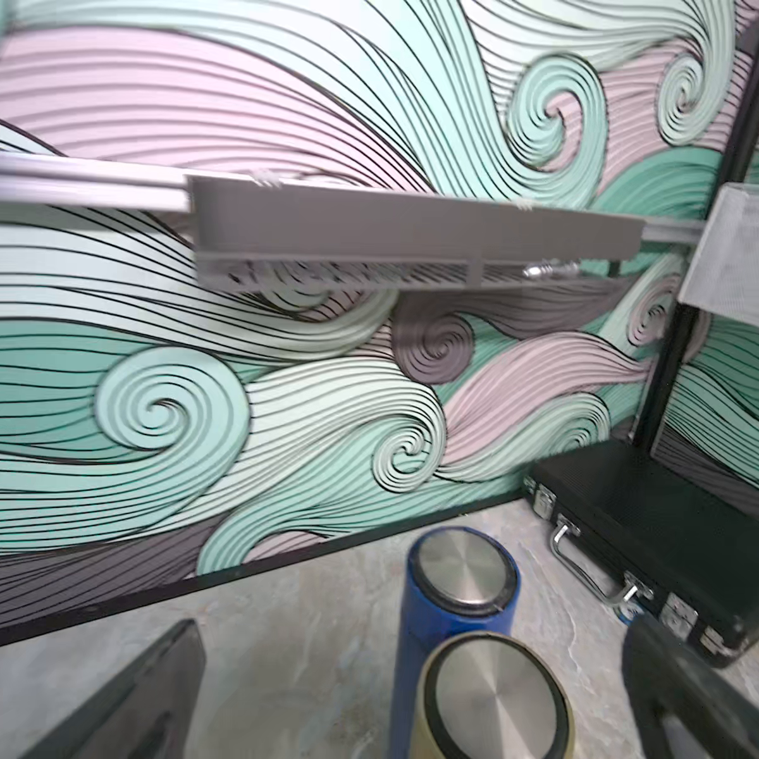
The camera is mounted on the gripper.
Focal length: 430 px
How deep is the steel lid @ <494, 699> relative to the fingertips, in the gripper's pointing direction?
39 mm.
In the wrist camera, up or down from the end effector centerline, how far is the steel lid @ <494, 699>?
Down by 98 mm.
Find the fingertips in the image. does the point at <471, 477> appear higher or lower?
Higher.
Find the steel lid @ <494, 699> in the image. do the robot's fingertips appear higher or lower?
Higher.
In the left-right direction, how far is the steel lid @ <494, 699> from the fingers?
Right by 33 mm.
